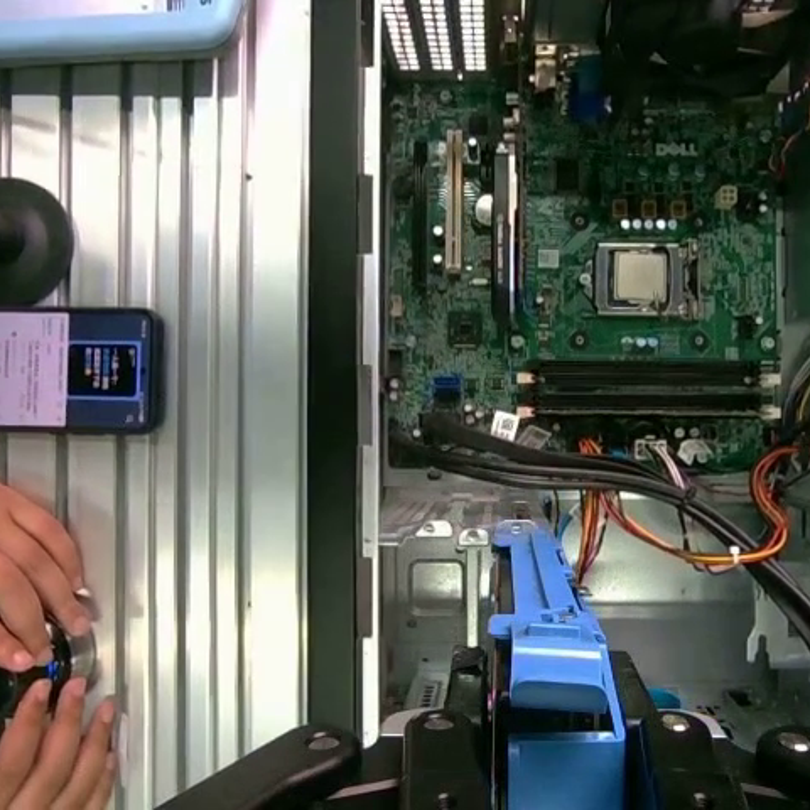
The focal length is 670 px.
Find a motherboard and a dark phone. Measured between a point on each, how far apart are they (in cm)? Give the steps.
Motherboard: at (584, 265), depth: about 41.3 cm
Dark phone: at (71, 370), depth: about 41.4 cm
Offset across the image: about 32.7 cm
Depth offset = 41.4 - 41.3 = 0.1 cm
Straight-line distance = sqrt(offset across the image^2 + depth offset^2) = sqrt(32.7^2 + 0.1^2) = 32.7 cm
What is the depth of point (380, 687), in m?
0.27
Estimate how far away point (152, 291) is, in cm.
43.0
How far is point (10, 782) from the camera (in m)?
0.37
